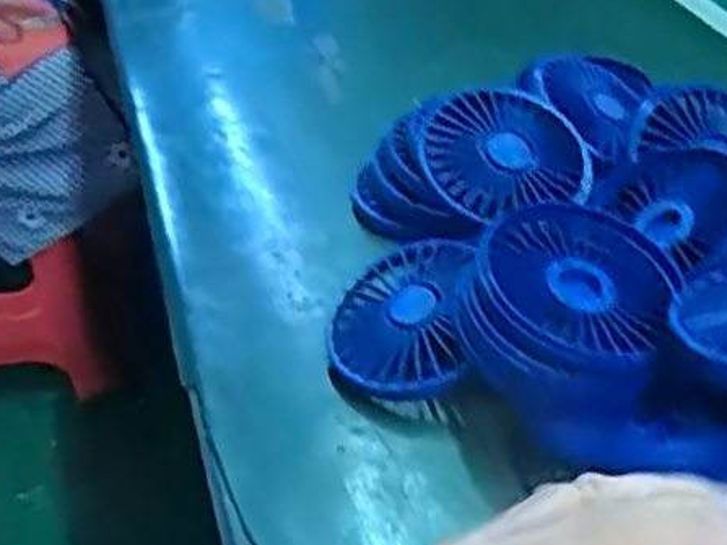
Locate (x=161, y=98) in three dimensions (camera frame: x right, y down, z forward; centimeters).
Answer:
(-13.4, -11.5, 65.4)

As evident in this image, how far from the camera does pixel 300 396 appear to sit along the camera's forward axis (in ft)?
1.457

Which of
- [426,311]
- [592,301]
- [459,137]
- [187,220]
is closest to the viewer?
[592,301]

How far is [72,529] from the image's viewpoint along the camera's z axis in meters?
1.253

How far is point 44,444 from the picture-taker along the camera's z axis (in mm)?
1285

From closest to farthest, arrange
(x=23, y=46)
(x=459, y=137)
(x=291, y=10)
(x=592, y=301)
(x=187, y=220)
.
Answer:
(x=592, y=301) < (x=459, y=137) < (x=187, y=220) < (x=291, y=10) < (x=23, y=46)

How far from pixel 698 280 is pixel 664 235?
61 mm

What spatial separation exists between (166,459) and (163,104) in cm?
73.1

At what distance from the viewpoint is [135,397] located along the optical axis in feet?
4.271

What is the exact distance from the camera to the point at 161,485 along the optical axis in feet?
4.171

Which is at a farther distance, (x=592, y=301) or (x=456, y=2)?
(x=456, y=2)

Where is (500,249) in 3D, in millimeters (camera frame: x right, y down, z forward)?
(57, -9, 414)

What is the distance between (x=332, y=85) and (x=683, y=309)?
367 millimetres

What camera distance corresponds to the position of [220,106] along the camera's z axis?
0.629 metres

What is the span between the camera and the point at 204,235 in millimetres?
542

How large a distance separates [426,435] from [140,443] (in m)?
0.919

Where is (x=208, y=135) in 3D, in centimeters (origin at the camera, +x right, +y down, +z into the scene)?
(-9.4, -8.3, 60.2)

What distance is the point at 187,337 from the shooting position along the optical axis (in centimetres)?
47.9

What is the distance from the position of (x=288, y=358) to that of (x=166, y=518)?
2.858ft

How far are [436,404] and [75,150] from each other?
0.898m

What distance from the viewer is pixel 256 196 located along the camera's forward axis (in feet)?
1.830

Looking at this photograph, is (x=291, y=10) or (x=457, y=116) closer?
(x=457, y=116)
